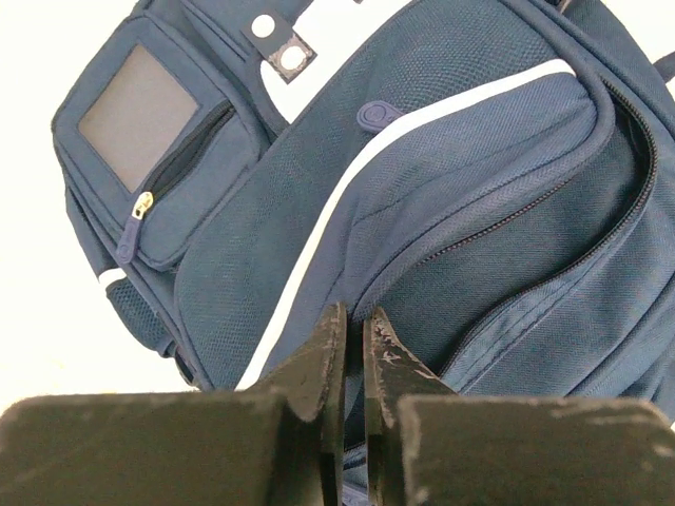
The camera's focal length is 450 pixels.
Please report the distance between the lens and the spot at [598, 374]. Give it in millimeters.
approx. 188 millimeters
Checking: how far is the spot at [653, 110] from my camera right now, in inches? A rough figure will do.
approx. 7 inches
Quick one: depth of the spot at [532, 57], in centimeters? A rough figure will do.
approx. 17 centimeters
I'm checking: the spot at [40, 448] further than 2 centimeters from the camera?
yes
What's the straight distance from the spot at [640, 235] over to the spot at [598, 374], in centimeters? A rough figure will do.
approx. 6 centimeters
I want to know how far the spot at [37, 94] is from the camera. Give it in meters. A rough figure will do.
approx. 0.45 meters
